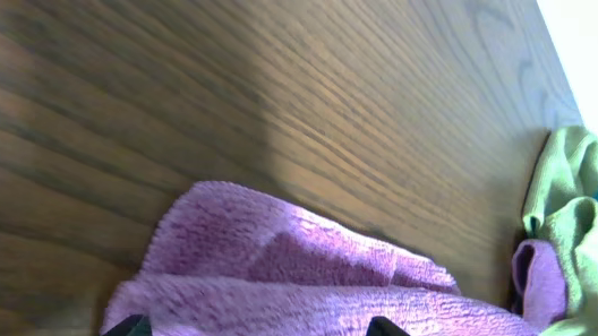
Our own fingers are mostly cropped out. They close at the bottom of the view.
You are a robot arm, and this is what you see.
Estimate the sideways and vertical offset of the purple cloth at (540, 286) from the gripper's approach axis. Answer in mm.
299 to the right; 173 down

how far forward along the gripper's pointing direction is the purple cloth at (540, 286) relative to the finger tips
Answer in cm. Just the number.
23

